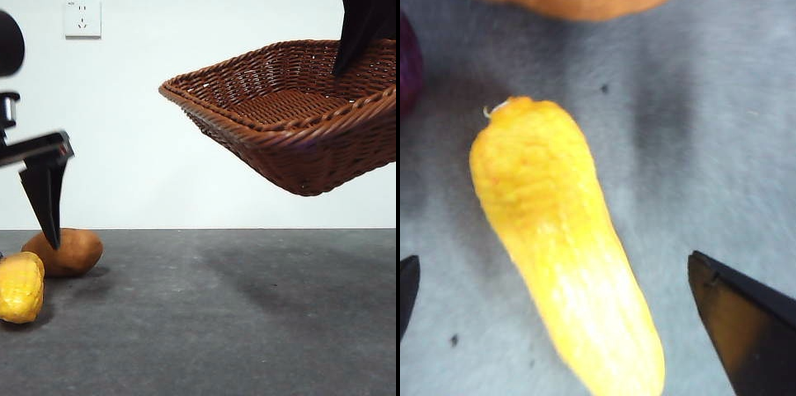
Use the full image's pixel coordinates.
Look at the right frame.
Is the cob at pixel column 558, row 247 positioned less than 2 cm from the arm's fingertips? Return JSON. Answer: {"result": true}
